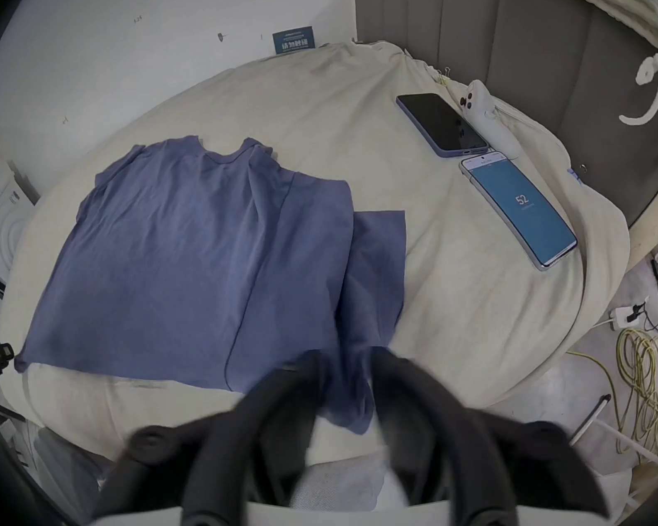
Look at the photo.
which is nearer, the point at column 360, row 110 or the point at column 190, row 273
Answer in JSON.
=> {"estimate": "point at column 190, row 273"}
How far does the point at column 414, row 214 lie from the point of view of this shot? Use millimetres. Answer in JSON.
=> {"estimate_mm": 202}
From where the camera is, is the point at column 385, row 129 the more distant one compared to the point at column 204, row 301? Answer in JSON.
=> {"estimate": true}
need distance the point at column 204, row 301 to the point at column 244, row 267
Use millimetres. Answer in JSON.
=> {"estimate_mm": 47}
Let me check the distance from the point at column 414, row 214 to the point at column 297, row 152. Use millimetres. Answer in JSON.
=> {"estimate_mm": 165}
